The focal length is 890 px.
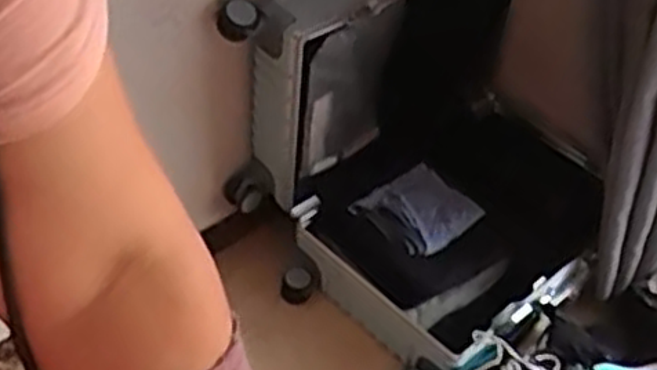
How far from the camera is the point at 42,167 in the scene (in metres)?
0.34

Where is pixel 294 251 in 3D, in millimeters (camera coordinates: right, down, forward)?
(-55, 111, 1488)

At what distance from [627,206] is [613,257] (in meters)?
0.11

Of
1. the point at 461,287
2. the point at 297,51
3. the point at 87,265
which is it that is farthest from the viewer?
the point at 461,287

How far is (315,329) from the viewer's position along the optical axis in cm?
147.9

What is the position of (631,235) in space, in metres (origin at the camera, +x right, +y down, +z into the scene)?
(0.482, 0.081, 1.381)

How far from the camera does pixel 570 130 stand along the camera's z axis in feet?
5.10

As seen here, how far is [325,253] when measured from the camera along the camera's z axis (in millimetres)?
1448

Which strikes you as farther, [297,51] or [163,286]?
[297,51]

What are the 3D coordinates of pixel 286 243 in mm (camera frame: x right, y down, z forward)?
(-69, 97, 1489)

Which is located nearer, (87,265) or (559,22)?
(87,265)

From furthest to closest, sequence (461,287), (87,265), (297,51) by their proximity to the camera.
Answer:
(461,287)
(297,51)
(87,265)

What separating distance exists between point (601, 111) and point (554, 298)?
324 mm

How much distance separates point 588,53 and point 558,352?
0.49 m

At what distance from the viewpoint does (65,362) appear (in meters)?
0.41

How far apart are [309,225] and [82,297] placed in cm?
107.7

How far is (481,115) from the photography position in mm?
1694

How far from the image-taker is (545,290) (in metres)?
1.37

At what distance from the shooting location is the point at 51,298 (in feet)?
1.25

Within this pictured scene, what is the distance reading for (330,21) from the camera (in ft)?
4.29

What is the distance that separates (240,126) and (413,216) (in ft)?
1.04

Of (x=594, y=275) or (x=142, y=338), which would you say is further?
(x=594, y=275)

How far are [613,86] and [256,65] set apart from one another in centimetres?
57.1
